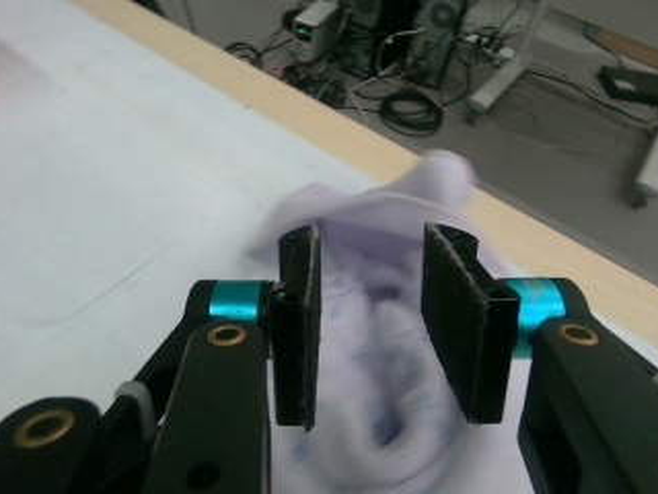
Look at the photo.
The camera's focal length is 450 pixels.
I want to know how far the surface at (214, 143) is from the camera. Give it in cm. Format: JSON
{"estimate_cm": 34.2}
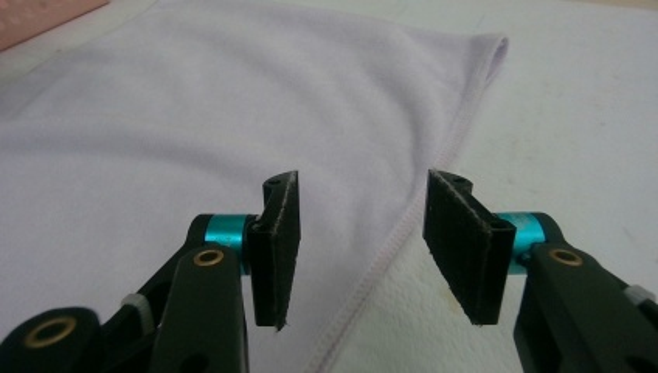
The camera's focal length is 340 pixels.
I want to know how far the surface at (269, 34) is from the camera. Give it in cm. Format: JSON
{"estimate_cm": 31.2}
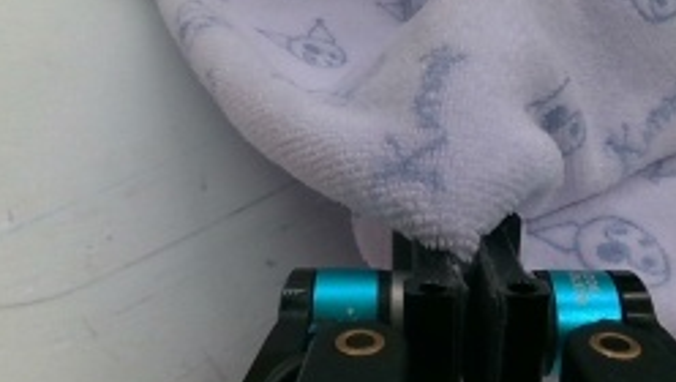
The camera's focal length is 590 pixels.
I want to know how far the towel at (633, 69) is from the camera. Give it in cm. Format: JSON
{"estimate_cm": 11.9}
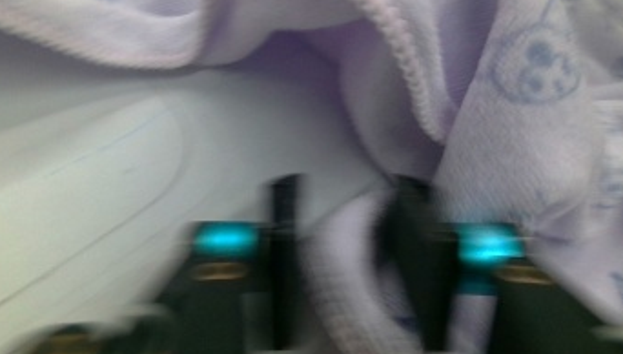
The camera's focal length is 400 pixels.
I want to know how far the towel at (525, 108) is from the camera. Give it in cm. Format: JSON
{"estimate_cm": 8.5}
